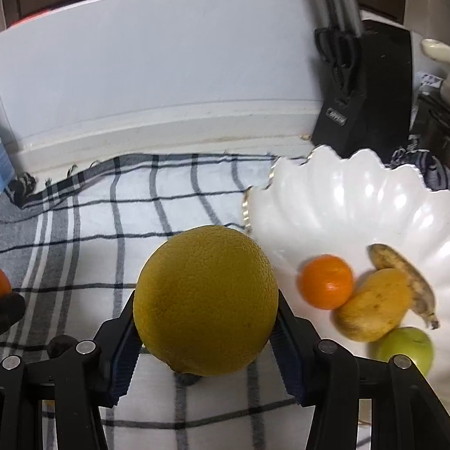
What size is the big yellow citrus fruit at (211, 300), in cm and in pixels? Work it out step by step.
Actual size ≈ 5.0 cm
Opposite edges: (135, 289), (277, 310)
Apparent size = √((277 - 135)² + (310 - 289)²) = 144 px
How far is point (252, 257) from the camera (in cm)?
9.2
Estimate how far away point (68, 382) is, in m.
0.056
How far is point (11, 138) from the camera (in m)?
0.346
